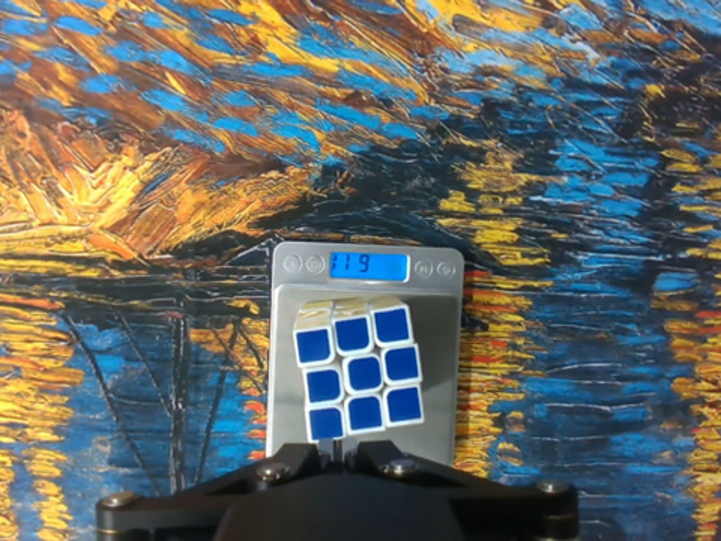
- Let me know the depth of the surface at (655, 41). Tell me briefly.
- The range from the camera to the surface at (655, 41) is 377 millimeters.
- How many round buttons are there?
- Four buttons
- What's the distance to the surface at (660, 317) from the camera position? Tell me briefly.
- The surface at (660, 317) is at a depth of 393 millimeters.
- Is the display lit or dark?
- Lit
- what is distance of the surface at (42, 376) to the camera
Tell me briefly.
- The range from the camera to the surface at (42, 376) is 375 millimeters.
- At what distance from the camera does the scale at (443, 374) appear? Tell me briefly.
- In this image, the depth of the scale at (443, 374) is roughly 378 millimeters.
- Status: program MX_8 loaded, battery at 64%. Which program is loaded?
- The loaded program is MX_8.
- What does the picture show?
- A puzzle cube with a blue face sits on a silver digital scale, on a colorful painted surface, with a black gripper at the bottom edge.
